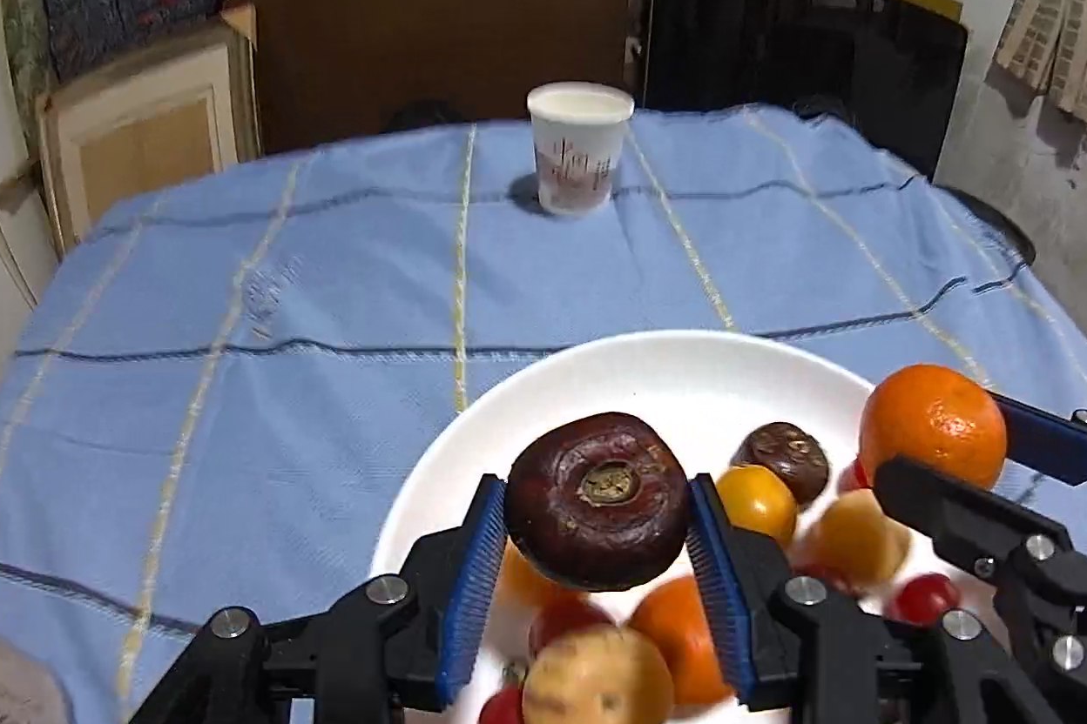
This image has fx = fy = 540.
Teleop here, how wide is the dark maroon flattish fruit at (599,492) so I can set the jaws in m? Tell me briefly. About 0.040 metres.
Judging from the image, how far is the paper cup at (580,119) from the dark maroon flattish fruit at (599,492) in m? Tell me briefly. About 0.281 metres, straight-line.
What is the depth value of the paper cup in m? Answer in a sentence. The paper cup sits about 0.323 metres away.
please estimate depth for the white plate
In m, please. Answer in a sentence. The white plate sits about 0.247 metres away.
